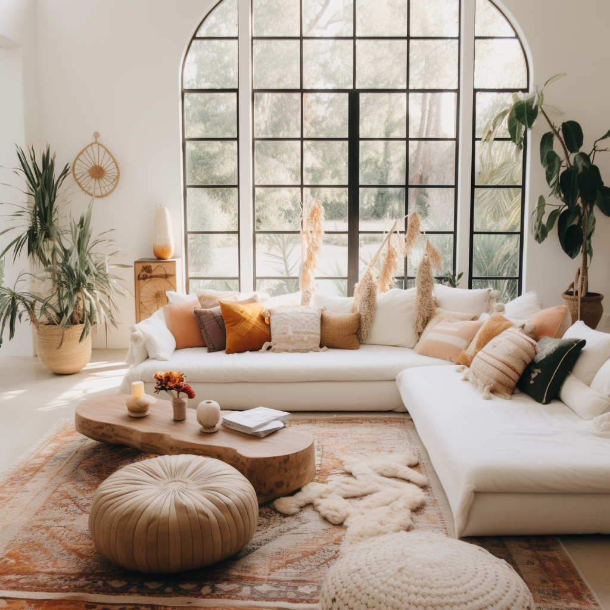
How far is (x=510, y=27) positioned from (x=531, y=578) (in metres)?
5.02

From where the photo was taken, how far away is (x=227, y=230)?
573 centimetres

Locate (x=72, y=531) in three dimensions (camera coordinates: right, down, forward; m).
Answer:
(-0.98, 0.96, 2.47)

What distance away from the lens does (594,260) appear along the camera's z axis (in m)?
5.50

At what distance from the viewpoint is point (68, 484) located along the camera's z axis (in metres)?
2.93

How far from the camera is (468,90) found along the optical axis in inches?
216

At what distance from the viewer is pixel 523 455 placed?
7.77 ft

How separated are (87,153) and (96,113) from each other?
1.28 feet

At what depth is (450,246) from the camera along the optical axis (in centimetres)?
571

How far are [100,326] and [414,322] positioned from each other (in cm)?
319

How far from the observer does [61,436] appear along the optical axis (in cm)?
356

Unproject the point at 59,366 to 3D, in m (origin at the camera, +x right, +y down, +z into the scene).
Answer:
(-2.07, 0.51, 4.91)

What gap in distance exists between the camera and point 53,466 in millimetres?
3139

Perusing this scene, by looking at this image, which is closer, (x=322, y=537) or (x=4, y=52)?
(x=322, y=537)

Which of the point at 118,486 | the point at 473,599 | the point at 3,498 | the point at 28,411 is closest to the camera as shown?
the point at 473,599

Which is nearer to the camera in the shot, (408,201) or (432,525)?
(432,525)

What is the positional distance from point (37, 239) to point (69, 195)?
2.38ft

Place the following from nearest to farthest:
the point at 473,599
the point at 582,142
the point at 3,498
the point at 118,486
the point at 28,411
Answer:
the point at 473,599, the point at 118,486, the point at 3,498, the point at 28,411, the point at 582,142

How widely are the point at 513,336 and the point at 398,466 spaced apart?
0.99m

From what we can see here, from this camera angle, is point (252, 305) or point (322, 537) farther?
point (252, 305)

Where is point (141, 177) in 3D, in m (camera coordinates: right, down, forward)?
(-1.56, -1.22, 5.58)

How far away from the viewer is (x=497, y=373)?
10.5 ft

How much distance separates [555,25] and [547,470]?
4.63 meters
